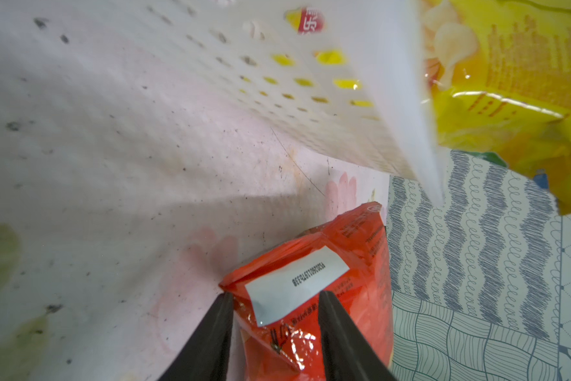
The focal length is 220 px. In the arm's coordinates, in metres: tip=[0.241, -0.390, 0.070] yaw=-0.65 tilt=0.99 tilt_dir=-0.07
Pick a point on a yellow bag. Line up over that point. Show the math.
Yellow bag: at (508, 48)
Where the gripper would land: (247, 292)
Error right in the image ≈ 0.079 m
Error up in the image ≈ 0.111 m
Image right, in the arm's axes = (cos(yaw), sin(yaw)) = (cos(-0.65), sin(-0.65)) = (0.796, -0.605)
Image up, in the arm's axes = (-sin(yaw), cos(yaw)) = (0.605, 0.796)
Move = error right × image right + error up × image up = 0.079 × (0.796, -0.605) + 0.111 × (0.605, 0.796) = (0.130, 0.041) m
Goal = tip + move = (0.241, -0.390) + (0.130, 0.041) = (0.371, -0.349) m
Length of the move = √(0.130² + 0.041²) = 0.136 m
Already lined up (within 0.02 m)? 0.136 ≥ 0.02, so no
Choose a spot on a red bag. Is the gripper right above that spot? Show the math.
Red bag: at (339, 257)
Where the gripper would land: (247, 292)
Error right in the image ≈ 0.058 m
Error up in the image ≈ 0.005 m
Image right, in the arm's axes = (cos(yaw), sin(yaw)) = (cos(-0.65), sin(-0.65)) = (0.796, -0.605)
Image up, in the arm's axes = (-sin(yaw), cos(yaw)) = (0.605, 0.796)
Move = error right × image right + error up × image up = 0.058 × (0.796, -0.605) + 0.005 × (0.605, 0.796) = (0.049, -0.031) m
Goal = tip + move = (0.241, -0.390) + (0.049, -0.031) = (0.290, -0.421) m
Length of the move = √(0.049² + (-0.031)²) = 0.058 m
Lined up (within 0.02 m)? 0.058 ≥ 0.02, so no
